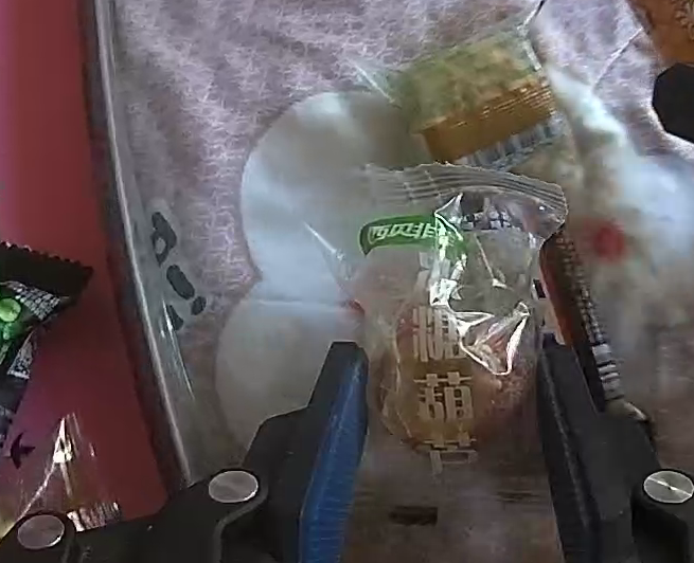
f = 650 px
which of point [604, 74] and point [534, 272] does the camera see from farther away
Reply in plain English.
Point [604, 74], it's more distant.
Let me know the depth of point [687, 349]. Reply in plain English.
Its depth is about 156 millimetres.
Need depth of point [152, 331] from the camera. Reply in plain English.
122 millimetres.
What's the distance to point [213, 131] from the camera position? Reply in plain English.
Point [213, 131] sits about 169 millimetres away.
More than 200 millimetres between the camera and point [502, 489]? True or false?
False.
